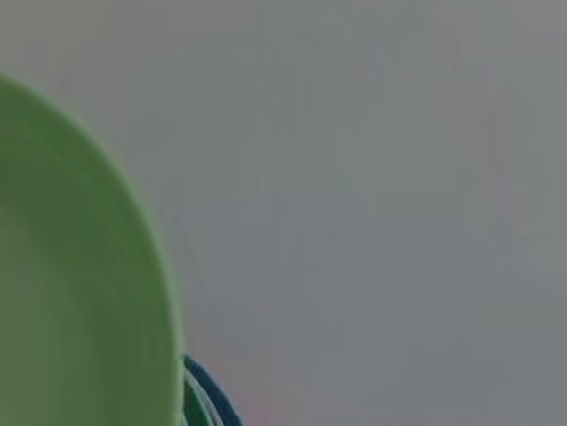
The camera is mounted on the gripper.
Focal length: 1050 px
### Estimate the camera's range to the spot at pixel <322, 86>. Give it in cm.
about 55.9 cm

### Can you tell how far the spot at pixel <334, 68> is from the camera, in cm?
about 56.1 cm

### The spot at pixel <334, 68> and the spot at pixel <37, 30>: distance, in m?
about 0.167 m

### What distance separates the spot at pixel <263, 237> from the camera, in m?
about 0.542 m

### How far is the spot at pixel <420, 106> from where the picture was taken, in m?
about 0.546 m

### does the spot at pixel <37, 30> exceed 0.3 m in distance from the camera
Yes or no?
yes

